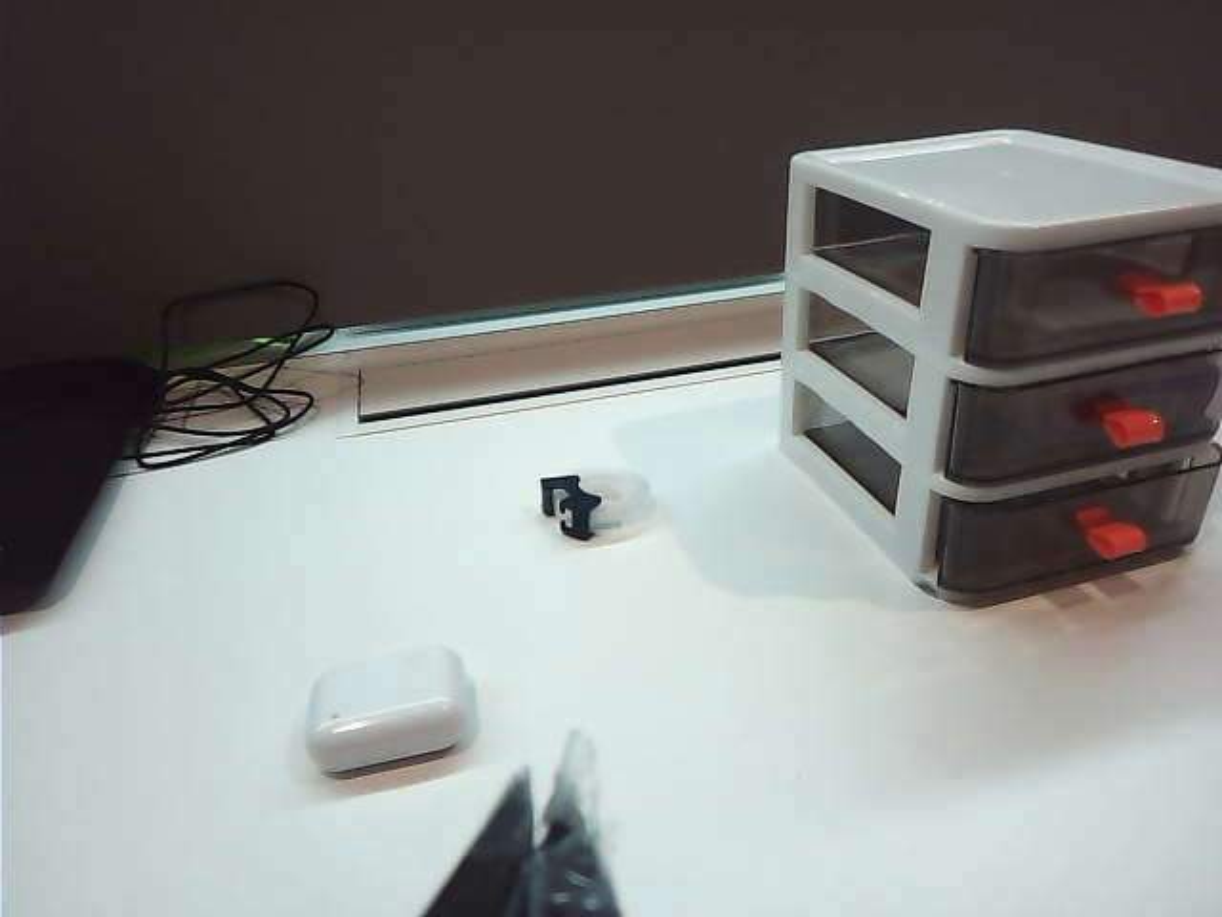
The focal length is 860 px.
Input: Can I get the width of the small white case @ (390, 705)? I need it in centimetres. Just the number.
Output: 3.9
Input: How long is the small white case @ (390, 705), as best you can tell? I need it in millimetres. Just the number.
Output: 59
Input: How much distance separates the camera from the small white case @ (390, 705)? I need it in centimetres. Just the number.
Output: 30.4
